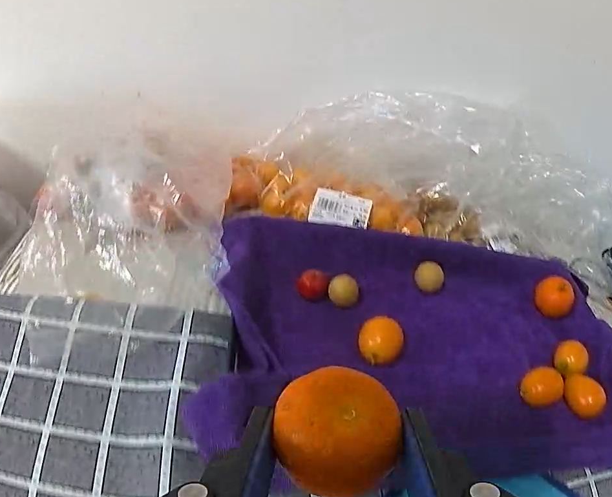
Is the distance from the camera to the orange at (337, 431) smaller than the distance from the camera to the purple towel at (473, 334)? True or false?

true

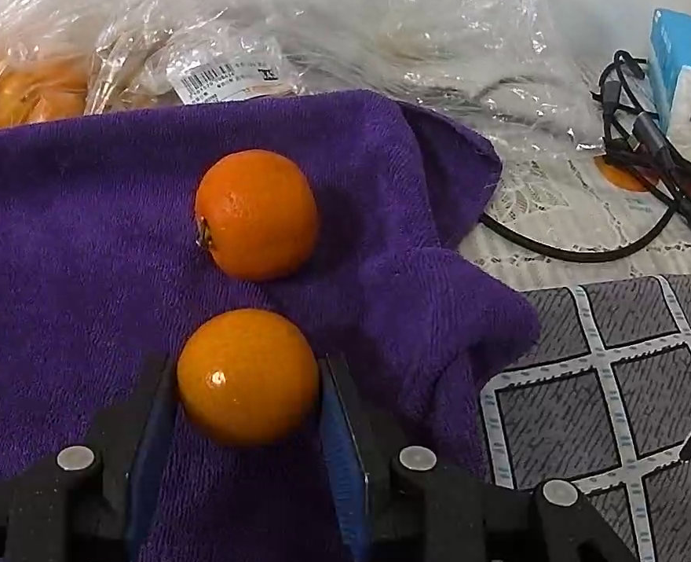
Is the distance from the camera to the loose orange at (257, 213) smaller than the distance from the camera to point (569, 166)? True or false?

true

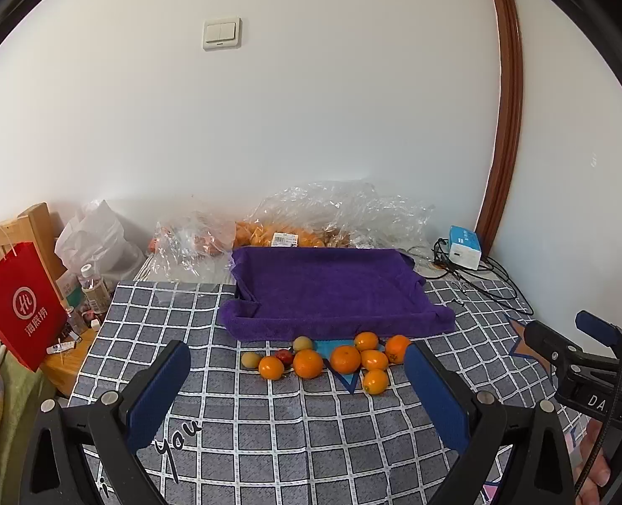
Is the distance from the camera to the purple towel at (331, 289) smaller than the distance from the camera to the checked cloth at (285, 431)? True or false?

false

